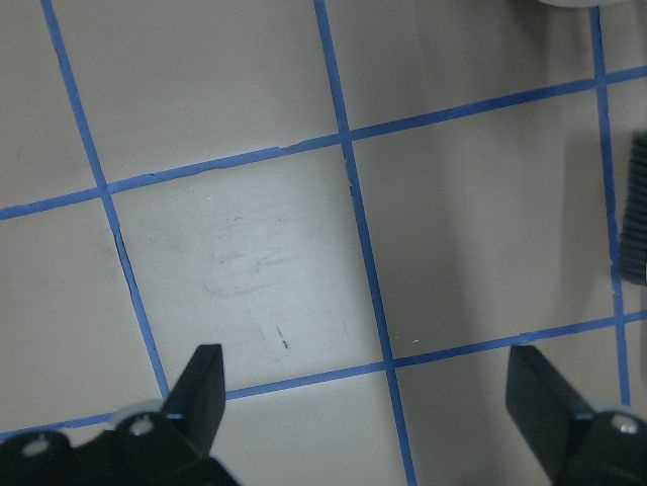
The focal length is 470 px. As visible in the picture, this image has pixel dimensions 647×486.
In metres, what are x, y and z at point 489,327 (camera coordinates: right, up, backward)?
(0.163, -0.089, -0.488)

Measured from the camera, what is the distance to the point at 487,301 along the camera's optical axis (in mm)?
482

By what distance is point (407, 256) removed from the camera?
47.3 centimetres

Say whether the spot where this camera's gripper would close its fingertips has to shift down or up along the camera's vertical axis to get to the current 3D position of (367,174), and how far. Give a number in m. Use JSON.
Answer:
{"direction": "up", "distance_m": 0.103}

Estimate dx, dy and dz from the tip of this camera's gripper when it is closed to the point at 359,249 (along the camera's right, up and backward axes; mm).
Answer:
(16, 30, -312)

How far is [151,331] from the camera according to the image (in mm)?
490

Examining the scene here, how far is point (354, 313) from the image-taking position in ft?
1.594

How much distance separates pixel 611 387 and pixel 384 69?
0.405 m

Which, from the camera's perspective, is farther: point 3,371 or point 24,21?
point 3,371

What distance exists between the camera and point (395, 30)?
16.87 inches

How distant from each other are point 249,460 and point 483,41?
0.491 meters

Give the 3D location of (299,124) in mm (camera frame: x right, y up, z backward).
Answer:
(-30, 110, -446)

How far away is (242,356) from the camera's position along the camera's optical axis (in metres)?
0.496

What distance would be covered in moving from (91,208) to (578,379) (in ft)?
1.737

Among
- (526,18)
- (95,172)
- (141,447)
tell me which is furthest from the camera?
(95,172)

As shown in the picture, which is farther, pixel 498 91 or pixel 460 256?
pixel 460 256

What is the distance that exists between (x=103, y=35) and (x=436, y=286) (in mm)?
393

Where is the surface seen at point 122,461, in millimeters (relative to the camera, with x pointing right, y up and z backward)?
(-39, -41, -89)

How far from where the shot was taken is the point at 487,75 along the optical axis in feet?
1.430

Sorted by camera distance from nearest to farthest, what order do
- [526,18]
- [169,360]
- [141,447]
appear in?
[141,447] → [526,18] → [169,360]

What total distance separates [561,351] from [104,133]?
507mm

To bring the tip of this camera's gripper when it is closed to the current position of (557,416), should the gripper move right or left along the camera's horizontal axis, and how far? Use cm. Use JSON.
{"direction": "right", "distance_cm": 4.3}

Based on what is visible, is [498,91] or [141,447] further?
[498,91]

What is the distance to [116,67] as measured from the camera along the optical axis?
43.6 cm

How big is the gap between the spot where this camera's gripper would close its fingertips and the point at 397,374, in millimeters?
360

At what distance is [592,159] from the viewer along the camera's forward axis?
0.451 m

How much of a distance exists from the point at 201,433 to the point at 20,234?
1.478 ft
